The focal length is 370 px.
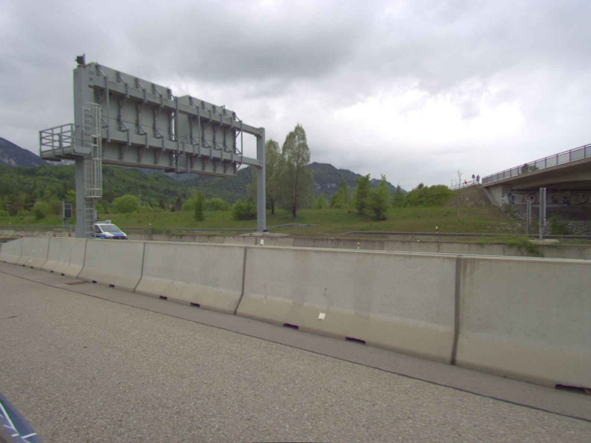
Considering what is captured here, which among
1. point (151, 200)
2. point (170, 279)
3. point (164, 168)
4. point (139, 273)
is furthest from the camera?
point (151, 200)

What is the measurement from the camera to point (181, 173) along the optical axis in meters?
24.5

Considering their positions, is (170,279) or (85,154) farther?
(85,154)

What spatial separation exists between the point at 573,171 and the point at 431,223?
15645 mm

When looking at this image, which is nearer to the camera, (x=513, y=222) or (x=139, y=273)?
(x=139, y=273)

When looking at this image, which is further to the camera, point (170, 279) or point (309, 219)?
point (309, 219)

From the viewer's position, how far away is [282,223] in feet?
188

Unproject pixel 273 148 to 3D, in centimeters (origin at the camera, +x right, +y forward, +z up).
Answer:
(-398, 6650, 1279)

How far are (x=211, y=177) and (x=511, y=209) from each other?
150 ft

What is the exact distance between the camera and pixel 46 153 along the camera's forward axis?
686 inches

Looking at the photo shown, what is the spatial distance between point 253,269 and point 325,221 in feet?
170

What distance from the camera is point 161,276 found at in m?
7.95

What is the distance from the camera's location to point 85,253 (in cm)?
1068

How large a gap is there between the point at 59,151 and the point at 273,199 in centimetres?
4279

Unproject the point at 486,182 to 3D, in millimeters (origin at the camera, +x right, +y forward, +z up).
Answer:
(32319, 62876, 6450)

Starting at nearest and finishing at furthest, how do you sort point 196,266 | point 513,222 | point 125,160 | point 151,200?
point 196,266, point 125,160, point 513,222, point 151,200

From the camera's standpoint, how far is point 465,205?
60.1 meters

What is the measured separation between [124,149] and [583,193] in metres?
59.6

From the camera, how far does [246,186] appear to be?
221 ft

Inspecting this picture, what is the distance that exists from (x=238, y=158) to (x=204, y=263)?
21755 millimetres

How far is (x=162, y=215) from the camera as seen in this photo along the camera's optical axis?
259 ft

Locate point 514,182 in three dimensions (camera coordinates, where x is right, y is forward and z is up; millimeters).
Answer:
(31691, 53707, 5549)

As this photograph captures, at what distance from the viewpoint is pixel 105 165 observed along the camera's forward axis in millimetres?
20685
